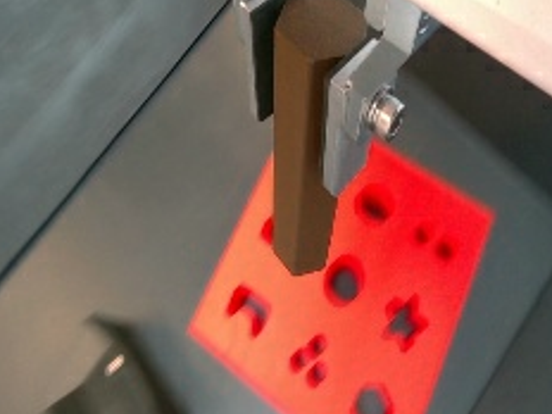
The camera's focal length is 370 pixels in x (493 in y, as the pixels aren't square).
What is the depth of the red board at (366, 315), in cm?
35.5
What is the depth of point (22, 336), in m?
0.470
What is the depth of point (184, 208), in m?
0.479
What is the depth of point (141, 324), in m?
0.451
